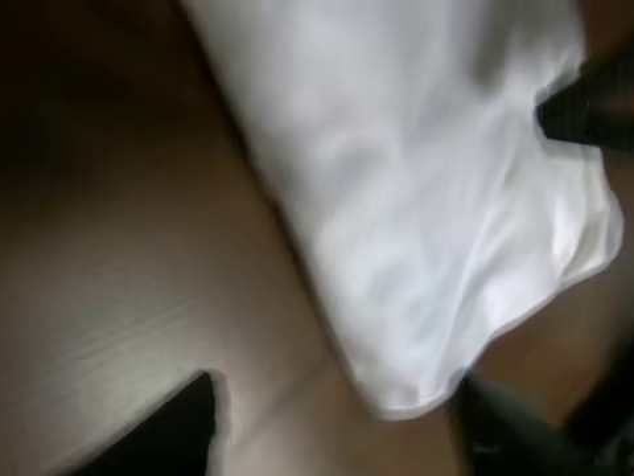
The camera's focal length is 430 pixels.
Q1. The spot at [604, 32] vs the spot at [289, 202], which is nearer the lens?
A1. The spot at [289, 202] is the nearer one.

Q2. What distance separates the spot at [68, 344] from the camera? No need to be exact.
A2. Approximately 153 mm.

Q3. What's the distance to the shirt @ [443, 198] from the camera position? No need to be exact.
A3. About 228 mm from the camera.

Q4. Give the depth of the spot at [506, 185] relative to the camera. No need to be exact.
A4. Around 254 mm.

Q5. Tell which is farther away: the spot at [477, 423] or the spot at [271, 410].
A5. The spot at [271, 410] is more distant.

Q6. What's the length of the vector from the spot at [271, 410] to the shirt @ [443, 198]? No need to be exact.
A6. The distance is about 137 mm.

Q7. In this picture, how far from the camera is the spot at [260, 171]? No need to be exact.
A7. Somewhere near 180 mm.

